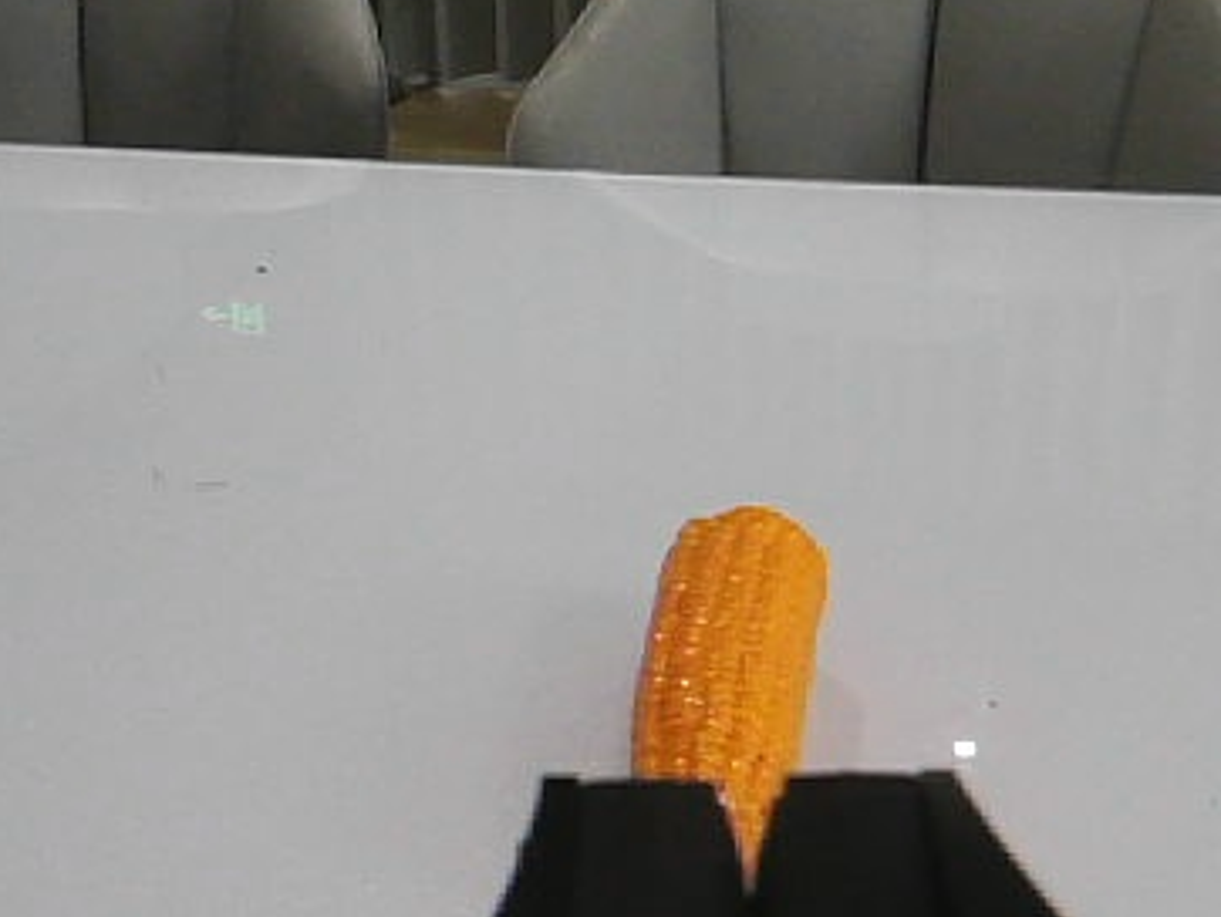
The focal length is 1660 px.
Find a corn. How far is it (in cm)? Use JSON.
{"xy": [736, 648], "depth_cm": 41.0}
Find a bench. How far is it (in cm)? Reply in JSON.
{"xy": [163, 696], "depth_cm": 45.8}
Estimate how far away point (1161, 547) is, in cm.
54.1
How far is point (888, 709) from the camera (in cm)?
45.7
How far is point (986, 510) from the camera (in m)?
0.564
